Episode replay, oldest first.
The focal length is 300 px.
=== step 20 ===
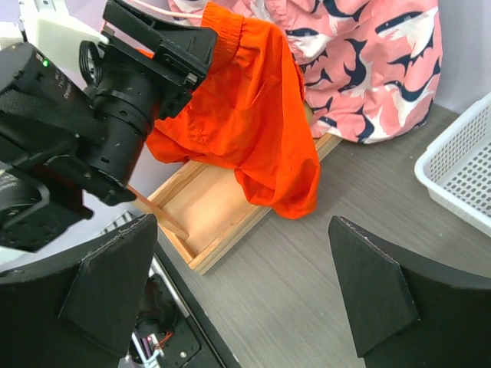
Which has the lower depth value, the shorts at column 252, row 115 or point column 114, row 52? point column 114, row 52
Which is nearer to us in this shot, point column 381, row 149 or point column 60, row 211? point column 60, row 211
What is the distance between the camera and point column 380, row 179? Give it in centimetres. 64.7
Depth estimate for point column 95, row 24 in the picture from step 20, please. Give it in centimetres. 51.6
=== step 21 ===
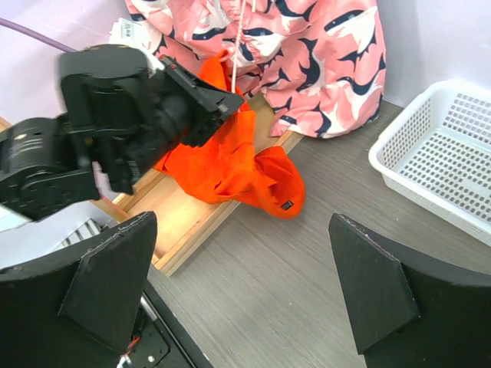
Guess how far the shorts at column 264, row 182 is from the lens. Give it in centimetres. 53.9
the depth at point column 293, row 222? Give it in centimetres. 64.0
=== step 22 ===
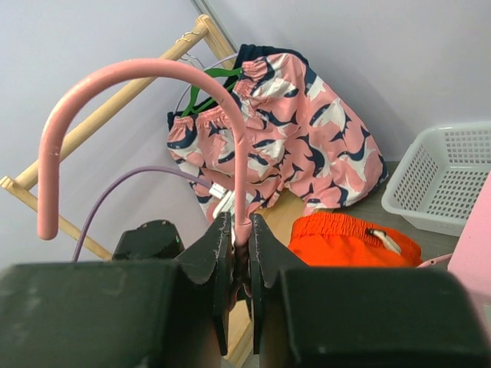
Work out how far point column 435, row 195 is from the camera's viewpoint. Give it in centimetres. 68.3
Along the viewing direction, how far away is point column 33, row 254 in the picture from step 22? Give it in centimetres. 66.7
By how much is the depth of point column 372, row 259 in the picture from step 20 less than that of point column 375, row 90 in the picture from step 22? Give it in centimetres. 62.7
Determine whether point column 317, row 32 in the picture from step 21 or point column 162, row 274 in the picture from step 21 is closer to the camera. point column 317, row 32 in the picture from step 21
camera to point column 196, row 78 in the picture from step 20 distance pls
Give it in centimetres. 28.2
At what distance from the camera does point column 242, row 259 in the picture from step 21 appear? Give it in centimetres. 62.4
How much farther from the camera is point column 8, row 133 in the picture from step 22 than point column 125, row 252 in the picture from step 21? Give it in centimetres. 50.9
